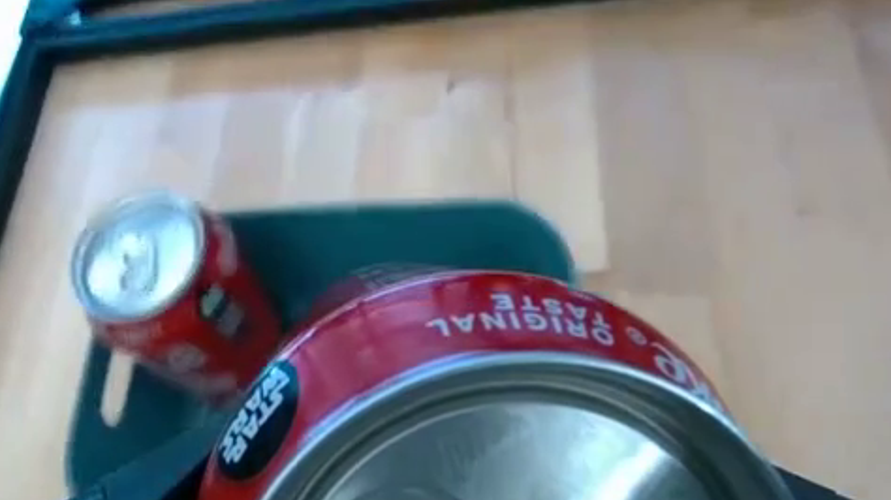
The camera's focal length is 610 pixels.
Compared with the jaws, the red can at (171,294) is off to the left.
The along-axis distance from the fingertips to the red can at (171,294) works out to 116mm.
